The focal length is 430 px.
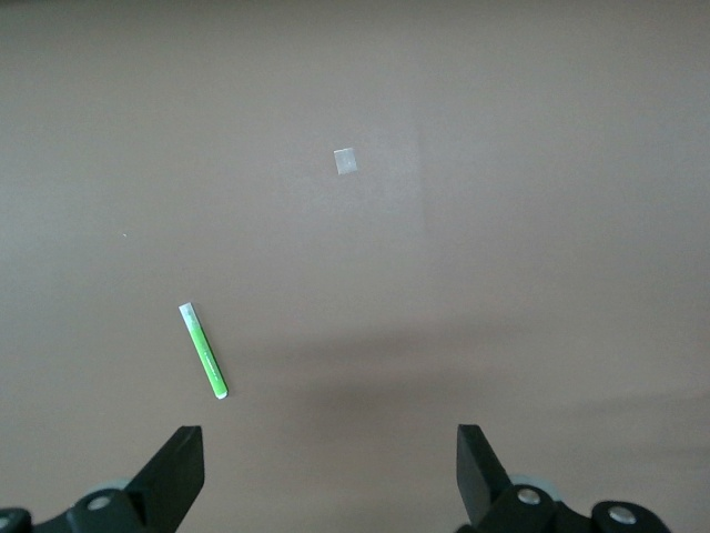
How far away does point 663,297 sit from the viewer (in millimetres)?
530

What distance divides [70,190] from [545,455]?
70.9 centimetres

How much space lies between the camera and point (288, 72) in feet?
1.750

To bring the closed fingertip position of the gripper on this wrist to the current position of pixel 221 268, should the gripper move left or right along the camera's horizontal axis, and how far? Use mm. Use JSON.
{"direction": "left", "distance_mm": 167}

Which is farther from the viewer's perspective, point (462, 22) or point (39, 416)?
point (39, 416)

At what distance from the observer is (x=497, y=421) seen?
552 mm

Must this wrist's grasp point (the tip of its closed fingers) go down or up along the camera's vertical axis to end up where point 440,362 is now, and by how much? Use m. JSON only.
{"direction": "down", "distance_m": 0.055}

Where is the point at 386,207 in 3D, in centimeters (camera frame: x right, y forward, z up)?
(3.5, 54.0, 8.0)

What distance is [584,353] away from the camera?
0.540 metres

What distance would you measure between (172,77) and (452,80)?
351mm

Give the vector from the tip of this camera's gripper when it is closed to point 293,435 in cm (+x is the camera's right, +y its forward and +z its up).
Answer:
(-7.6, 40.4, -15.5)

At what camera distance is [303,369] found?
0.561 meters

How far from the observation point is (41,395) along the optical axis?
1.909 ft

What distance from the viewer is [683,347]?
53.3 centimetres

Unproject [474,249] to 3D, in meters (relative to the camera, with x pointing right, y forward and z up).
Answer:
(0.145, 0.538, 0.028)

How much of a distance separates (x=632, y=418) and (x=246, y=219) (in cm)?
55.4

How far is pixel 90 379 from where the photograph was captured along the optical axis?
57.7cm

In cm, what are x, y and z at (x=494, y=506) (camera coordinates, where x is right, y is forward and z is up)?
(3.3, 10.4, -5.7)

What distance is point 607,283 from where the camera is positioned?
53.3 centimetres

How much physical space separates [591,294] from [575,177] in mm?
148

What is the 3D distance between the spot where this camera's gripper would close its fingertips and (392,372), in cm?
40.0

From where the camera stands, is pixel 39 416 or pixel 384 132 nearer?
pixel 384 132

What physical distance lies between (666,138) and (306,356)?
1.705 feet

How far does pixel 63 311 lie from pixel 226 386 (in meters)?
0.242

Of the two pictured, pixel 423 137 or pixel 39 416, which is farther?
pixel 39 416
